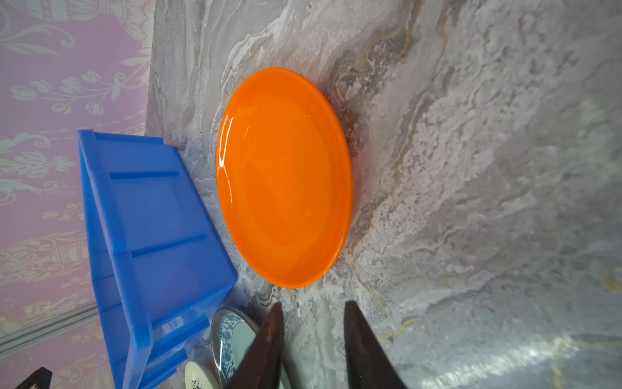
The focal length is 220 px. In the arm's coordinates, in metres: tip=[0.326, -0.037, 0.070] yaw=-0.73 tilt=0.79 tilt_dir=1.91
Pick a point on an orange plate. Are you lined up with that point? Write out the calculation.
Orange plate: at (283, 166)
Where the gripper would land, going straight down: (371, 266)
Error right in the image: about -0.073 m
Error up in the image: about 0.059 m
Image right, in the arm's axes = (cos(yaw), sin(yaw)) = (cos(-0.73), sin(-0.73)) = (0.745, -0.667)
Image up, in the arm's axes = (-sin(yaw), cos(yaw)) = (0.667, 0.745)
Move = error right * image right + error up * image up = -0.073 * (0.745, -0.667) + 0.059 * (0.667, 0.745) = (-0.015, 0.093) m
Goal = tip + move = (0.326, -0.037) + (-0.015, 0.093) = (0.311, 0.056) m
Length of the move = sqrt((-0.015)^2 + 0.093^2) = 0.094 m
Lined up (within 0.02 m)? 0.094 >= 0.02, so no
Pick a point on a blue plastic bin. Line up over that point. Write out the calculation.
Blue plastic bin: at (163, 272)
Where the gripper would land, going straight down: (371, 266)
Error right in the image: about -0.176 m
Error up in the image: about -0.034 m
Image right, in the arm's axes = (cos(yaw), sin(yaw)) = (cos(-0.73), sin(-0.73)) = (0.745, -0.667)
Image up, in the arm's axes = (-sin(yaw), cos(yaw)) = (0.667, 0.745)
Move = error right * image right + error up * image up = -0.176 * (0.745, -0.667) + (-0.034) * (0.667, 0.745) = (-0.154, 0.092) m
Goal = tip + move = (0.326, -0.037) + (-0.154, 0.092) = (0.172, 0.055) m
Length of the move = sqrt((-0.154)^2 + 0.092^2) = 0.179 m
Lined up before the move (within 0.02 m)? 0.179 >= 0.02, so no
